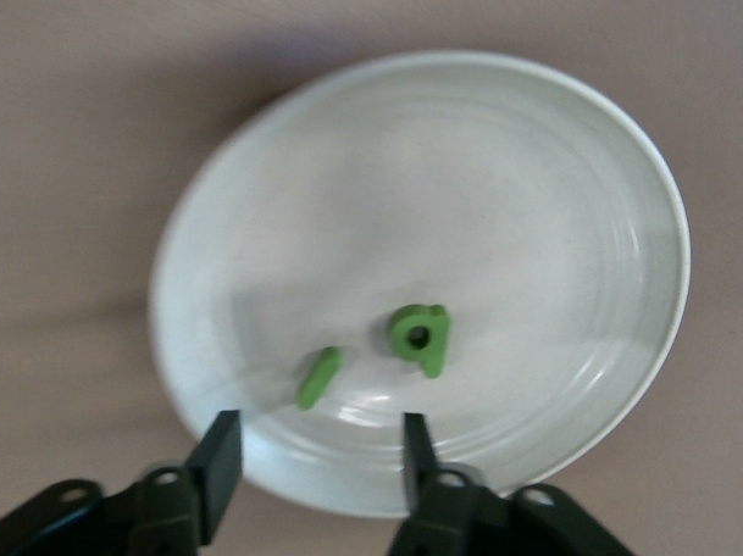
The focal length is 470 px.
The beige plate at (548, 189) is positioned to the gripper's right.
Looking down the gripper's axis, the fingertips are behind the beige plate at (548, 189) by 2.2 centimetres.
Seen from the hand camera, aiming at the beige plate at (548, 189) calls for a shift up.
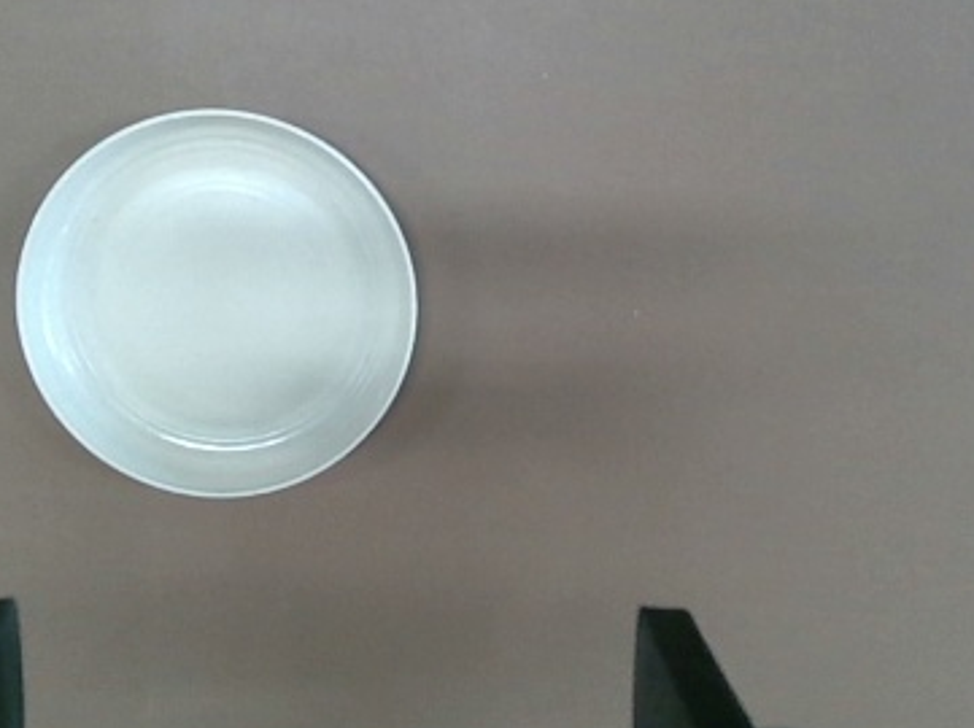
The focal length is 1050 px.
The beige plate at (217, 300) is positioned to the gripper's left.
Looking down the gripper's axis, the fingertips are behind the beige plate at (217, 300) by 37.8 centimetres.
